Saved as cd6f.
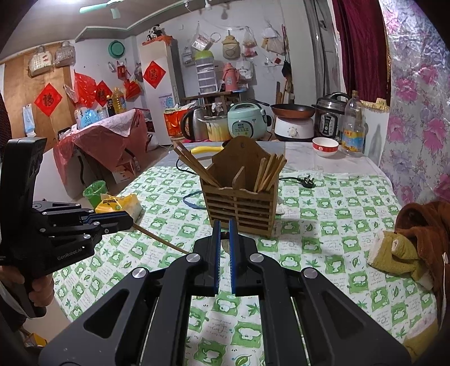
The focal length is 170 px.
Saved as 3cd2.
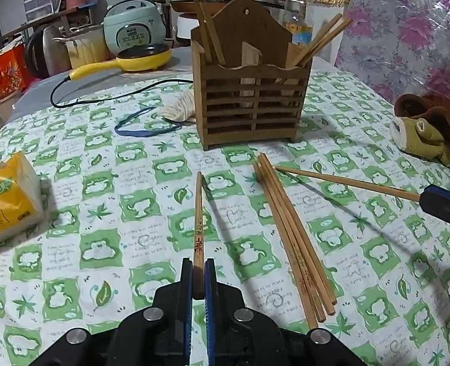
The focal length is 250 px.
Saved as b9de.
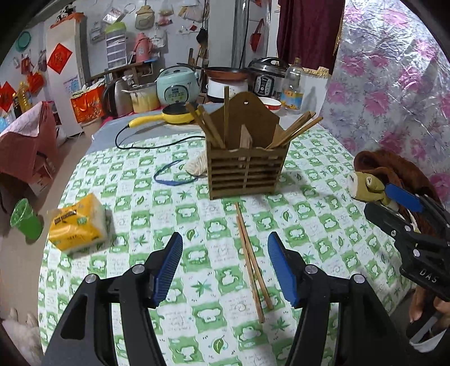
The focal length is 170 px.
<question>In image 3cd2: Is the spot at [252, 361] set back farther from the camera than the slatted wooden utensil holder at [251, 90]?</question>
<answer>No.</answer>
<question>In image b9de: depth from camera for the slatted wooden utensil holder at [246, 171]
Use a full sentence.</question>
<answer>The picture puts the slatted wooden utensil holder at [246, 171] at a depth of 312 mm.</answer>
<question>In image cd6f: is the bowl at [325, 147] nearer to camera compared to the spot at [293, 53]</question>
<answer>Yes.</answer>
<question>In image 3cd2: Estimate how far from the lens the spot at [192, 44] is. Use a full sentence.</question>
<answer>The distance between the camera and the spot at [192, 44] comes out to 276 mm.</answer>
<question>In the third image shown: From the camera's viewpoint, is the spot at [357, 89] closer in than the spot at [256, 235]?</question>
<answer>No.</answer>
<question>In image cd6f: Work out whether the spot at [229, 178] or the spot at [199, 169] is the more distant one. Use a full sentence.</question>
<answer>Looking at the spot at [229, 178] and the spot at [199, 169], the one further back is the spot at [229, 178].</answer>
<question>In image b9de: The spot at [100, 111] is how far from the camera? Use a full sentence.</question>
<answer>The spot at [100, 111] has a depth from the camera of 1270 mm.</answer>
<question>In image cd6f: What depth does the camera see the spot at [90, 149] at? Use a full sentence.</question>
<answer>In camera coordinates, the spot at [90, 149] has a depth of 1167 mm.</answer>
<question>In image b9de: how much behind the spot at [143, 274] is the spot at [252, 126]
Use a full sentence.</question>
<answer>Seen from the camera, the spot at [252, 126] lies further off than the spot at [143, 274] by about 237 mm.</answer>
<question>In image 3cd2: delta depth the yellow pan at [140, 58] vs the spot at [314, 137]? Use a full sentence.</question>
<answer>Along the depth axis, the yellow pan at [140, 58] lies beyond the spot at [314, 137] by 169 mm.</answer>
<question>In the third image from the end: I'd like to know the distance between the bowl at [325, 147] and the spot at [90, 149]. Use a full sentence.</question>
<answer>The actual distance between the bowl at [325, 147] and the spot at [90, 149] is close to 1697 mm.</answer>
